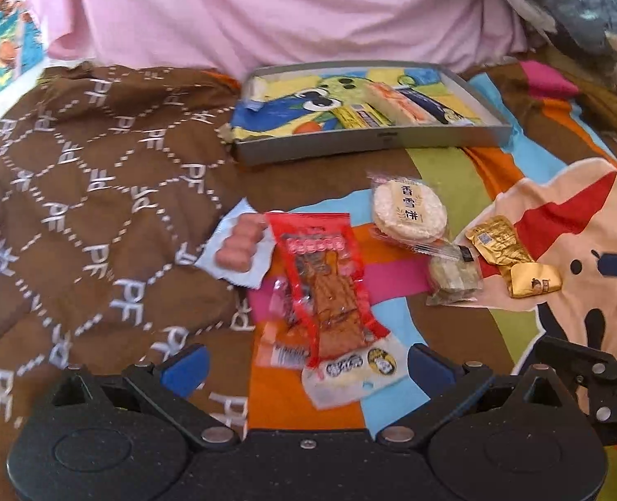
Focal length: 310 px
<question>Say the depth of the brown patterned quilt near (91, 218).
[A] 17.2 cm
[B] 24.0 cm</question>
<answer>B</answer>
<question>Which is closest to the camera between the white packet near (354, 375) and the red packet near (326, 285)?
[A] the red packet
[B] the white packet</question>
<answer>B</answer>
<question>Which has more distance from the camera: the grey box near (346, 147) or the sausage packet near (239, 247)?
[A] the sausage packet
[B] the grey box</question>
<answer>B</answer>
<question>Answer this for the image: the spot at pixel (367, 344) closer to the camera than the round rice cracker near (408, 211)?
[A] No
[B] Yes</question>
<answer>B</answer>
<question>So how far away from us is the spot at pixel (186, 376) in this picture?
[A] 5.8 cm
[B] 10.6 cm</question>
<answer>B</answer>
